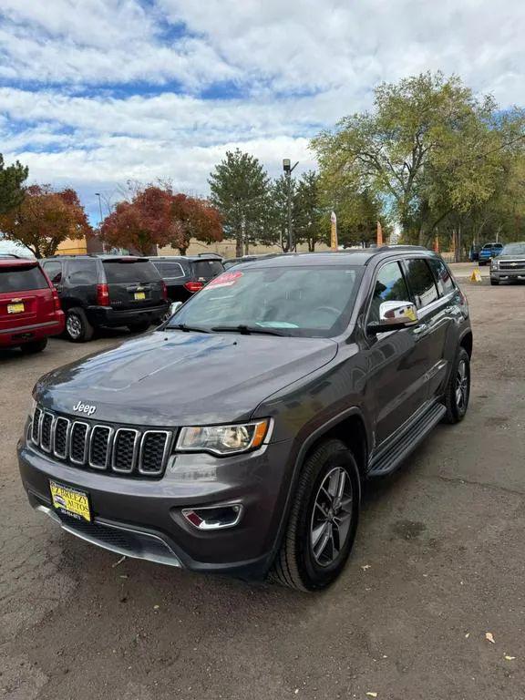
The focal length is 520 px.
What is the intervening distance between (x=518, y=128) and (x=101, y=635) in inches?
1560

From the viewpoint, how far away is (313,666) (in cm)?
222

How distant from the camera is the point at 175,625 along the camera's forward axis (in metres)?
2.49

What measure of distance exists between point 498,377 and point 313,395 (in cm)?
515

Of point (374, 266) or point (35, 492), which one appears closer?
point (35, 492)

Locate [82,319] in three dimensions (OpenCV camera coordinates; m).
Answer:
(-3.64, -0.62, 10.51)

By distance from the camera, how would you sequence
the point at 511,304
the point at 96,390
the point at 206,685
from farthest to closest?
1. the point at 511,304
2. the point at 96,390
3. the point at 206,685

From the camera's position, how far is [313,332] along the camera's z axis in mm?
3219

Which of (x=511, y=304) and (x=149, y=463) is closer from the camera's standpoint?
(x=149, y=463)

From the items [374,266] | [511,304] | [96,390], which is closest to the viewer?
[96,390]

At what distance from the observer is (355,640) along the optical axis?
2.36 m

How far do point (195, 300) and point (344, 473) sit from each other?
1990 mm

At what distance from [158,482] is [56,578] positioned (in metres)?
1.18

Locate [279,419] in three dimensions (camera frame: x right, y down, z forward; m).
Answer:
(0.08, 0.31, 2.32)

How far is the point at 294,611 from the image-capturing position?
2564 mm

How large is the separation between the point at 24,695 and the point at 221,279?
2995mm

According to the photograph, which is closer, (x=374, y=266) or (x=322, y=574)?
(x=322, y=574)

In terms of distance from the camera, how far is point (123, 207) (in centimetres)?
3681

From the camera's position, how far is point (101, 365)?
2.95 m

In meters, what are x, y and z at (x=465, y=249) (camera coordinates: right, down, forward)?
(30.21, -15.00, 77.31)

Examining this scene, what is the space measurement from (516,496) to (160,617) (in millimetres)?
2538

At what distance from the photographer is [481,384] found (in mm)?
6559

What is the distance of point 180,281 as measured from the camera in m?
13.4
